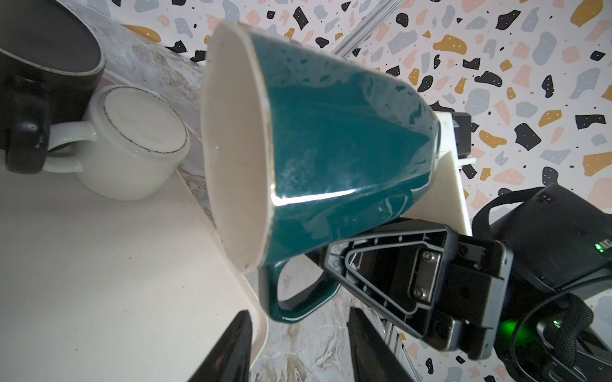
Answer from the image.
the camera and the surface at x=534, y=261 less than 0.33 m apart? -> yes
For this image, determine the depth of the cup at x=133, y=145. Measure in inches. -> 7.0 in
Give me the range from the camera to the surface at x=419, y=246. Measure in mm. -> 126 mm
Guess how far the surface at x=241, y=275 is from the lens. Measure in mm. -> 301 mm
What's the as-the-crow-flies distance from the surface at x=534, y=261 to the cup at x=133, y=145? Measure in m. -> 0.317 m
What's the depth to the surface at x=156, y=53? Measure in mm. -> 366 mm
